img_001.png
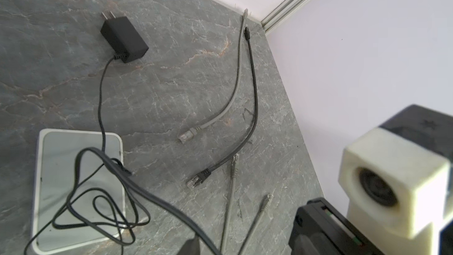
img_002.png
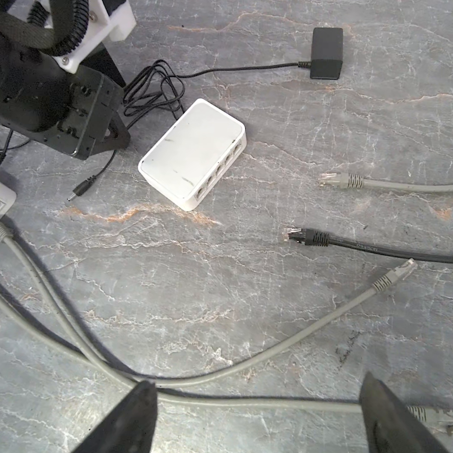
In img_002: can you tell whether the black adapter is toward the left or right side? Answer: right
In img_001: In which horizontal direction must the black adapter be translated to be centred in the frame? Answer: right
